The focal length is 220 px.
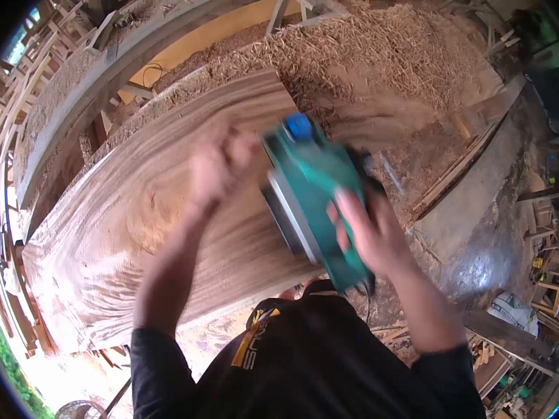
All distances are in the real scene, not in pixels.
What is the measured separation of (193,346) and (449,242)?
86.83 inches

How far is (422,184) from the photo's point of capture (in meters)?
1.379

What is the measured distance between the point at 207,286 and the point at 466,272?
2.195 meters

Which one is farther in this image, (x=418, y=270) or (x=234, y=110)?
(x=234, y=110)

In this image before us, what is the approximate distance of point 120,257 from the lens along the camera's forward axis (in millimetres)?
378

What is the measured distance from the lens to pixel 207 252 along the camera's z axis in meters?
0.382

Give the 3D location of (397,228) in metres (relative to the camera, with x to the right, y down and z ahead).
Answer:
(0.130, 0.021, 0.211)

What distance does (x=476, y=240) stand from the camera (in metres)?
1.407

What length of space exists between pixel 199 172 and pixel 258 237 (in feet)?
0.521

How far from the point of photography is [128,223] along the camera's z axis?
380 millimetres

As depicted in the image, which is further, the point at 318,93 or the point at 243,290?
the point at 318,93

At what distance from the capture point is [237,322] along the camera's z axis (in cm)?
132.0

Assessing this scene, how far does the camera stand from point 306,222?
0.299 metres

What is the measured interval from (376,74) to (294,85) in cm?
23.6

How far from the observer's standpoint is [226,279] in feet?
1.264

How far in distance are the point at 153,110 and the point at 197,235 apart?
37.8cm

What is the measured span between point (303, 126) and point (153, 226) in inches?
13.41

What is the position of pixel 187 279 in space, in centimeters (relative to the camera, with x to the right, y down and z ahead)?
(-14.4, 10.7, 29.8)

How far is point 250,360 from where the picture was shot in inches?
11.18

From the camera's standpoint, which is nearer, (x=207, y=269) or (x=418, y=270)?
(x=418, y=270)

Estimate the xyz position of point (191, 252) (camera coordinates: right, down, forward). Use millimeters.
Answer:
(-132, 64, 300)
